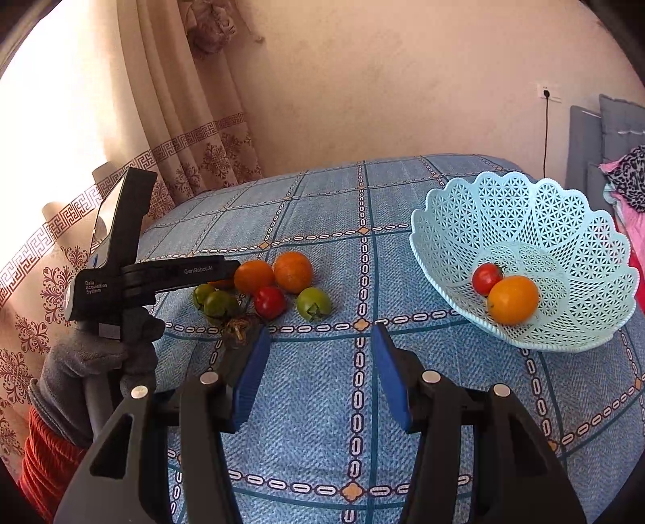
**What gripper opening do I need for the red tomato at (269, 302)? In millimeters, please. A rough figure will do. Return JSON.**
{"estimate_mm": 30}

**Depth reading at the red tomato at (269, 302)? In millimeters, please. A rough figure will do. Return JSON.**
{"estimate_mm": 215}

**Give me the direct distance from the red tomato at (269, 302) to the pale blue lattice basket at (524, 210). In millimeters, please. A rough figure will do. Return JSON.**
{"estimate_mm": 290}

